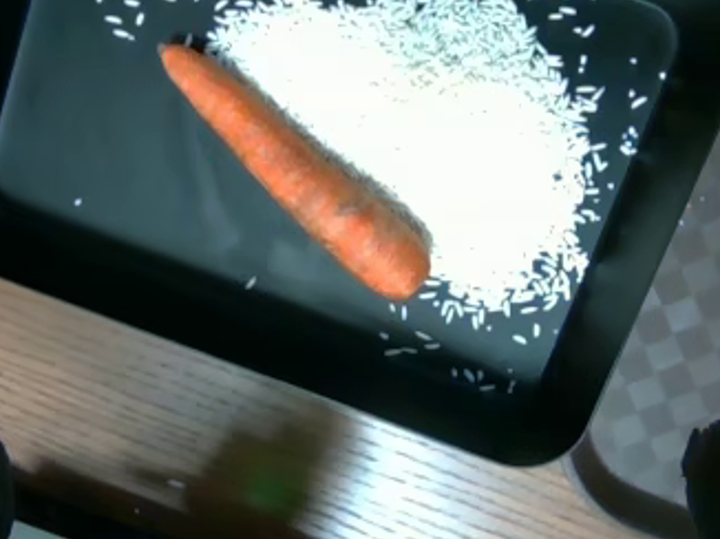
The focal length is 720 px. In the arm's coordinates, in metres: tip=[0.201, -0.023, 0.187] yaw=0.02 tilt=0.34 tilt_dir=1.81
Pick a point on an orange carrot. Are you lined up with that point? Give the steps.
Orange carrot: at (350, 219)
Going straight down, the gripper lands at: (374, 242)
Gap right in the picture ≈ -0.010 m
Gap up in the picture ≈ 0.008 m
Picture right, in the arm's axes = (cos(yaw), sin(yaw)) = (cos(0.02), sin(0.02)) = (1.000, 0.020)
Picture up, in the arm's axes = (-sin(yaw), cos(yaw)) = (-0.020, 1.000)
Move = gap right * picture right + gap up * picture up = -0.010 * (1.000, 0.020) + 0.008 * (-0.020, 1.000) = (-0.010, 0.008) m
Goal = tip + move = (0.201, -0.023) + (-0.010, 0.008) = (0.191, -0.015) m
Distance to move = sqrt((-0.010)^2 + 0.008^2) = 0.013 m
Lined up (within 0.02 m)? 0.013 < 0.02, so yes
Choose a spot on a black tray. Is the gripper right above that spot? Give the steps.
Black tray: at (65, 175)
Going straight down, the gripper lands at: (374, 242)
Gap right in the picture ≈ -0.132 m
Gap up in the picture ≈ 0.021 m
Picture right, in the arm's axes = (cos(yaw), sin(yaw)) = (cos(0.02), sin(0.02)) = (1.000, 0.020)
Picture up, in the arm's axes = (-sin(yaw), cos(yaw)) = (-0.020, 1.000)
Move = gap right * picture right + gap up * picture up = -0.132 * (1.000, 0.020) + 0.021 * (-0.020, 1.000) = (-0.132, 0.018) m
Goal = tip + move = (0.201, -0.023) + (-0.132, 0.018) = (0.069, -0.005) m
Distance to move = sqrt((-0.132)^2 + 0.018^2) = 0.133 m
Lined up (within 0.02 m)? 0.133 >= 0.02, so no
